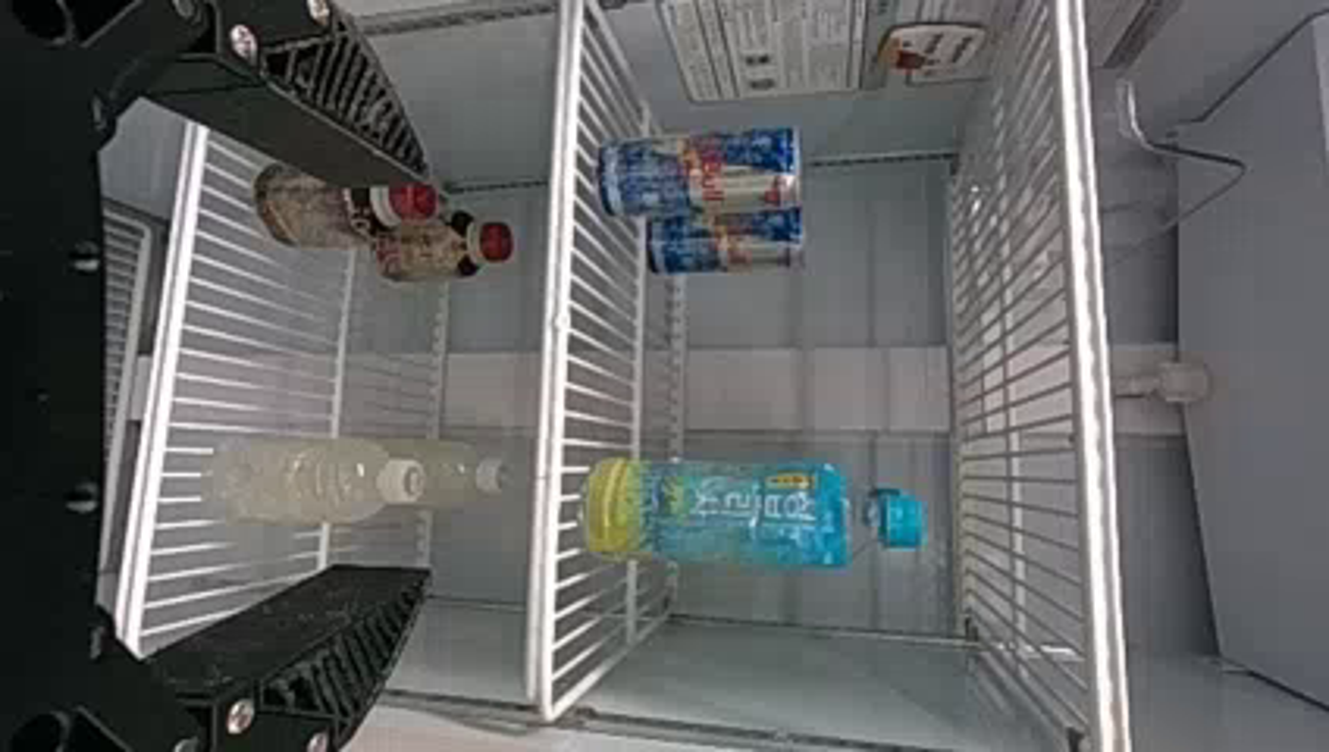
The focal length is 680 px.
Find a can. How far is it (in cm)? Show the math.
Location: (722, 173)
Opposite edges: (599, 177), (799, 168)
Apparent span = sqrt((799 - 599)^2 + (177 - 168)^2) = 200 px
Actual span: about 13.0 cm
Depth = focal length * actual span / apparent span = 680 * 13.0 / 200 = 44.2 cm
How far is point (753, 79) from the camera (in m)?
0.558
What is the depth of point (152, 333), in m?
0.848
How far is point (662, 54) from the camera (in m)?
0.525
